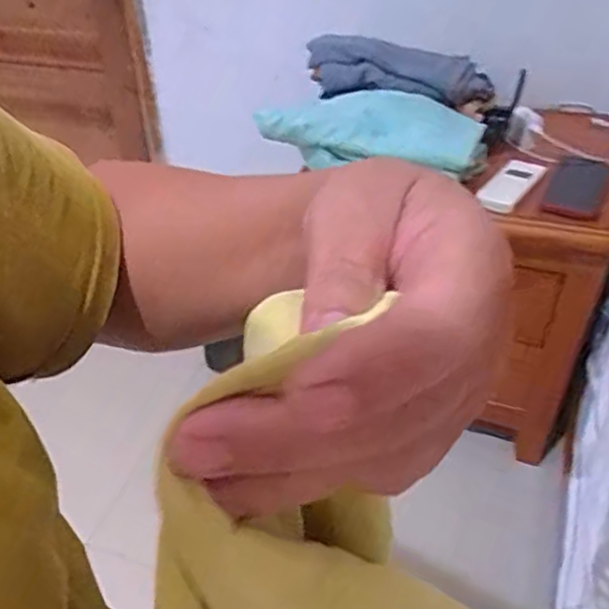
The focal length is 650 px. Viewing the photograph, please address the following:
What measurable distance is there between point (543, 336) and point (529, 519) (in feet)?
1.331

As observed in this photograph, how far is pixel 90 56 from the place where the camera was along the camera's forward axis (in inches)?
59.37

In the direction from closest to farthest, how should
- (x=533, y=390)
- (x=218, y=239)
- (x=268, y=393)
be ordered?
(x=268, y=393)
(x=218, y=239)
(x=533, y=390)

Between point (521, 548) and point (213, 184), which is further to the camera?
point (521, 548)

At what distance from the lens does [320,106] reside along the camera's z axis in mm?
1197

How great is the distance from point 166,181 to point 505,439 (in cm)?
104.5

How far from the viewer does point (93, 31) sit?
147.2 cm

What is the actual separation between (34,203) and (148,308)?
0.268ft

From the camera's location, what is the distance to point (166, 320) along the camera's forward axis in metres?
0.312

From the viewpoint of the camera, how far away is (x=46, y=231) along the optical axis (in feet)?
0.858

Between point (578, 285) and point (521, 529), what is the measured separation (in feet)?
1.747

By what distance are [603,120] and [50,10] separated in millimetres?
1191

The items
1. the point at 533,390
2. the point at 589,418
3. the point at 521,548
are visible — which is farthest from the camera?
the point at 521,548

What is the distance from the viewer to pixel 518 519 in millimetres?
1259

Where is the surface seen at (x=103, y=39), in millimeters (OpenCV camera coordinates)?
(-462, -603, 1480)

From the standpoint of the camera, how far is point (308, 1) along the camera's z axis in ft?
4.182

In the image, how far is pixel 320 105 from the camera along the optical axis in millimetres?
1193

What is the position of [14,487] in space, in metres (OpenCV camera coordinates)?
(-0.096, 0.061, 0.203)

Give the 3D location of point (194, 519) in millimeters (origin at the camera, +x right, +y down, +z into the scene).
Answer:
(-26, 50, 146)

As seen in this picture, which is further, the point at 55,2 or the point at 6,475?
the point at 55,2

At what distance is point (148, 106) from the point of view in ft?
5.024

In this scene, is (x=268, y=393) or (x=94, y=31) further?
(x=94, y=31)

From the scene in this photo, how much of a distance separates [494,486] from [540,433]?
0.159 metres
